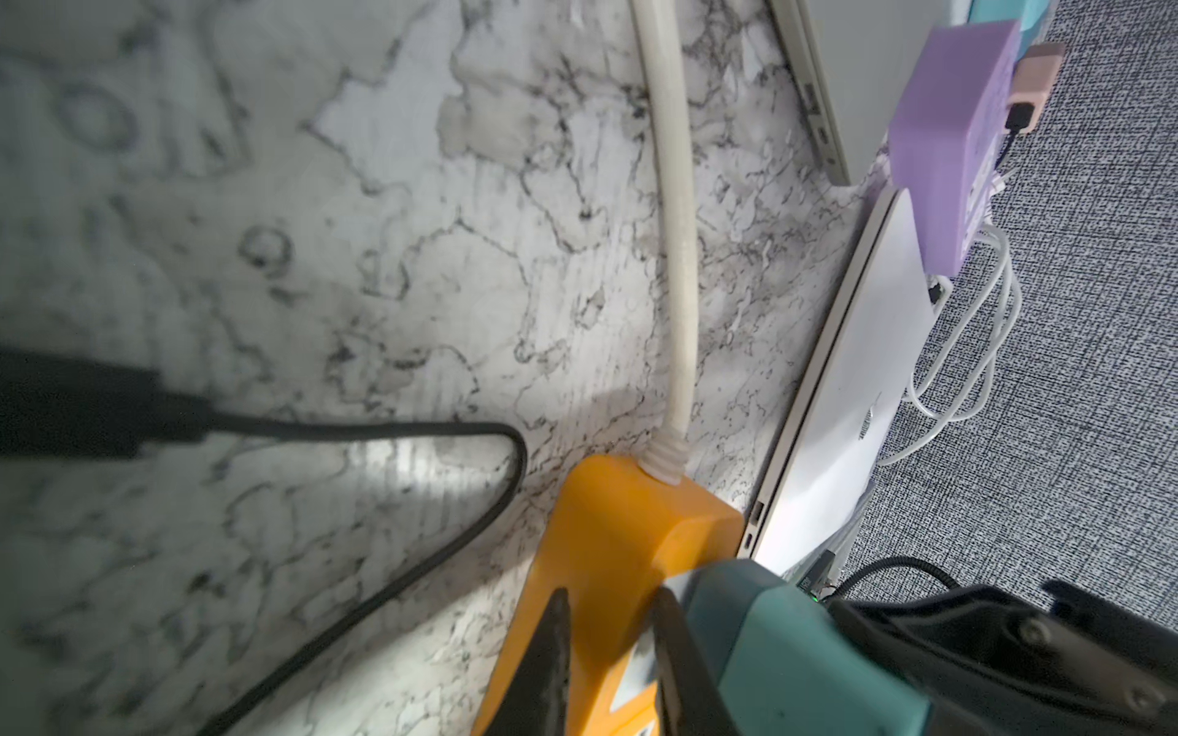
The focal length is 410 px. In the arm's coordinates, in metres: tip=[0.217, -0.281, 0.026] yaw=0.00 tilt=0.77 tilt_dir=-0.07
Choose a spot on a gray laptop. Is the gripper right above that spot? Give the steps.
Gray laptop: at (853, 44)
Spot straight below the gripper: (600, 607)
Error right in the image ≈ 0.107 m
Error up in the image ≈ 0.109 m
Image right, in the arm's axes = (cos(yaw), sin(yaw)) = (cos(0.00), sin(0.00)) = (1.000, 0.000)
Image up, in the arm's axes = (-sin(yaw), cos(yaw)) = (0.000, 1.000)
Move = error right * image right + error up * image up = 0.107 * (1.000, 0.000) + 0.109 * (0.000, 1.000) = (0.107, 0.109) m
Goal = tip + move = (0.217, -0.281) + (0.107, 0.109) = (0.324, -0.172) m
Length of the move = sqrt(0.107^2 + 0.109^2) = 0.153 m
Lined up (within 0.02 m)? 0.153 >= 0.02, so no
